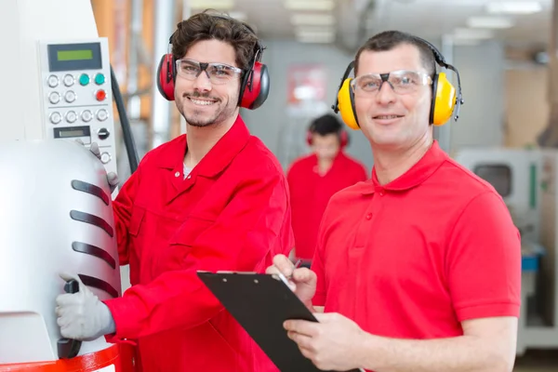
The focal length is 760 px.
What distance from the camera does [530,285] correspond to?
5781 millimetres

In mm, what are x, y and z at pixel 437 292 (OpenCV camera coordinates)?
(292, 196, 1405)

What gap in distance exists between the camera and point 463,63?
15625mm

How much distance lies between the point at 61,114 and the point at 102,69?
0.19m

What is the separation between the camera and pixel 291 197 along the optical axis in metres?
5.48

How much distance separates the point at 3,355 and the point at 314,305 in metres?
0.66

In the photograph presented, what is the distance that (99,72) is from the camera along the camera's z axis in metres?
2.30

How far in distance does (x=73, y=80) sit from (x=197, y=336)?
89cm

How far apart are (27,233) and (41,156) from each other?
17 centimetres

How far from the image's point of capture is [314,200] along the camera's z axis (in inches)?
211

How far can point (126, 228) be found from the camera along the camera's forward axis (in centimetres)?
202

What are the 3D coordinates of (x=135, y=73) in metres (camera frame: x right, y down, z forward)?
(-1.02, -0.80, 5.41)

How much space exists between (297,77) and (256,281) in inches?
581

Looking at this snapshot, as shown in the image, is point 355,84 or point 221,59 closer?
point 355,84

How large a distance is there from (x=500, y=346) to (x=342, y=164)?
4150 millimetres

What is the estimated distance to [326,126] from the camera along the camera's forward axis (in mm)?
5551

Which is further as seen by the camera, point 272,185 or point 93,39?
point 93,39

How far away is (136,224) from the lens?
1.98 meters

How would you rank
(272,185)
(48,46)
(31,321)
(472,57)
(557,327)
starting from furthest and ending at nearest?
1. (472,57)
2. (557,327)
3. (48,46)
4. (272,185)
5. (31,321)

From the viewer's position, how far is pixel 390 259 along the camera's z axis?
4.76 feet

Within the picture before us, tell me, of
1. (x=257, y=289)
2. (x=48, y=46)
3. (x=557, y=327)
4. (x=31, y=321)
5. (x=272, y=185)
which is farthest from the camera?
(x=557, y=327)

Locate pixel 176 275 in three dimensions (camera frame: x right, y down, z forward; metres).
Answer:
(-0.23, 0.20, 1.68)

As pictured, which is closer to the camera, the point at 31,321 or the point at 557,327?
the point at 31,321
